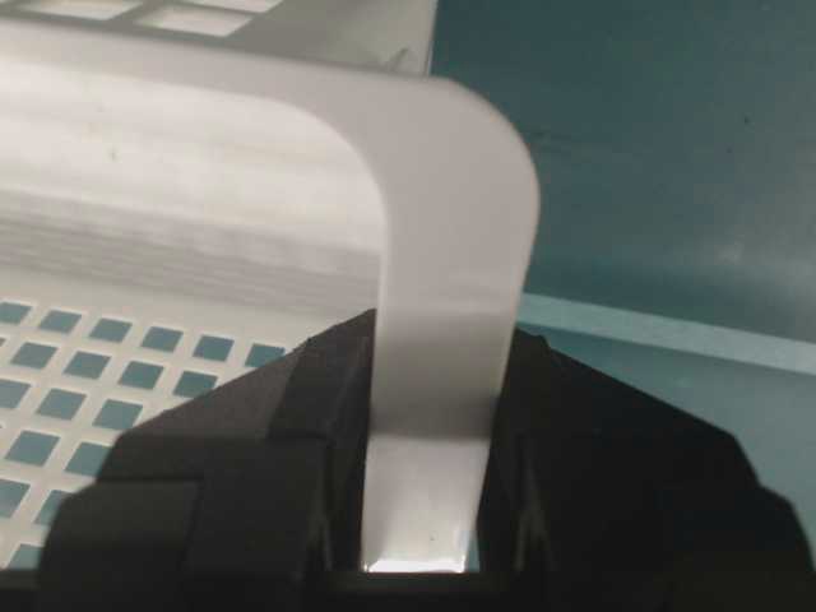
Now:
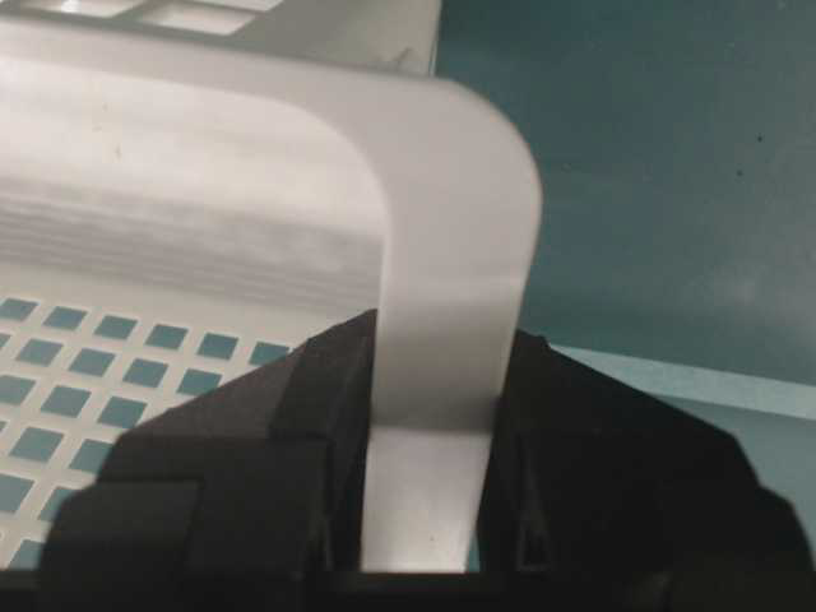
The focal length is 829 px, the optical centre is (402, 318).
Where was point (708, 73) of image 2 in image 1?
[702, 64]
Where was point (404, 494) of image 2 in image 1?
moved
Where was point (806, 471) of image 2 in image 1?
[787, 420]
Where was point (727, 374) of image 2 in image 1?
[718, 329]
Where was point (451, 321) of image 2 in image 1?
moved
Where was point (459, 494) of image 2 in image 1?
moved
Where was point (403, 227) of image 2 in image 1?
moved
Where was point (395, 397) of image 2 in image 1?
moved
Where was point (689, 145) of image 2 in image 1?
[686, 126]
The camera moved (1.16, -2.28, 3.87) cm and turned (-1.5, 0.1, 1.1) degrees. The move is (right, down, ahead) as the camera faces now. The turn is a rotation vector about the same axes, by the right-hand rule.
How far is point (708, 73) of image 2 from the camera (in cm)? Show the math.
In image 1: (702, 64)
Lens distortion: small
With the camera's turn undone = (702, 64) rotated by (1.5, -0.1, -1.1) degrees = (698, 34)
Shift in y = 34 - 73 = -39 px
Pixels from centre = 34 - 318 = -284 px
Depth = (focal length · move down - pixels from centre · move ahead) / shift = (829 · (-2.28) - (-284) · 3.87) / (-39) = (-1890.12 - (-1099.08)) / (-39) = -791.04 / (-39) = 20.3 cm
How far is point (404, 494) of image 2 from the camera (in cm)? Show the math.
In image 1: it moved, so can't triangulate
Estimated depth ≈ 13.2 cm
